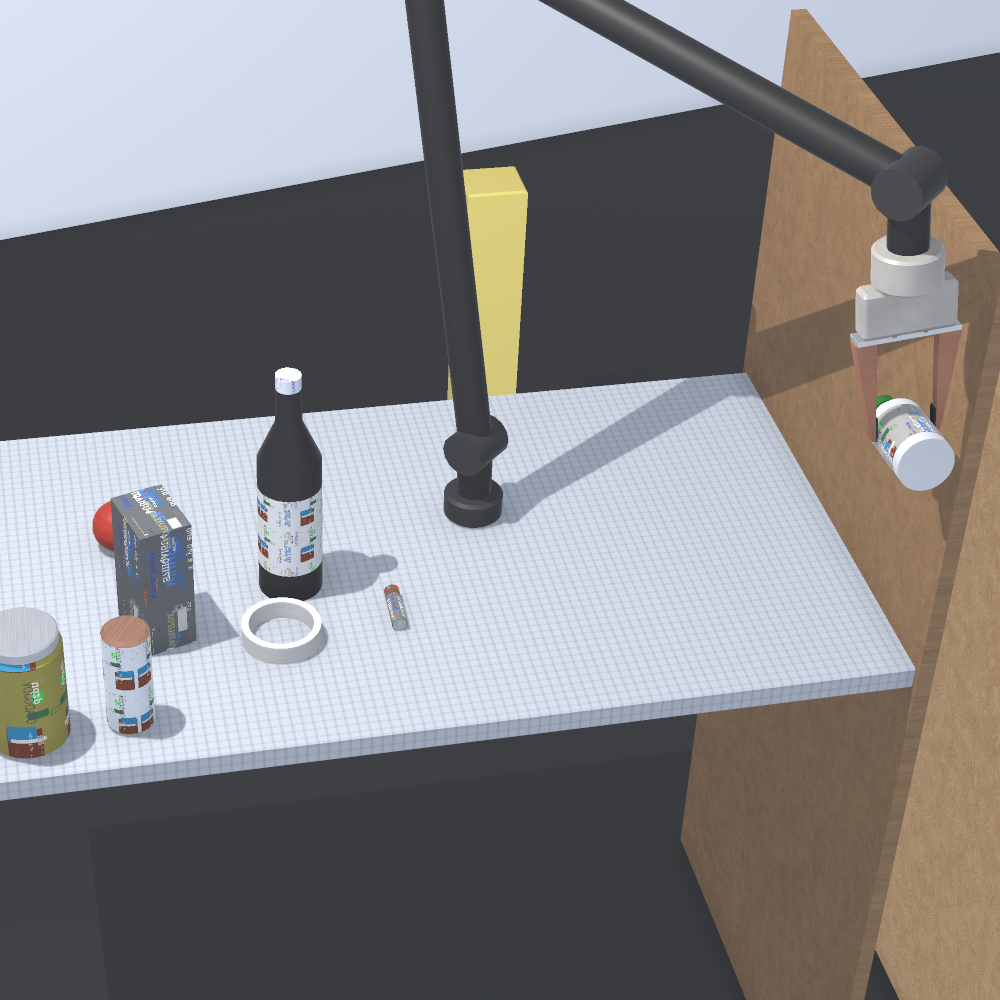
Relative to the camera, the battery at (x=395, y=607) sits at a depth of 8.6 feet.
The camera sees the box at (x=155, y=566) at a depth of 8.2 feet.
A string stretched from the bottle at (x=289, y=499) to the point at (x=144, y=738) would measure 1.1 feet.
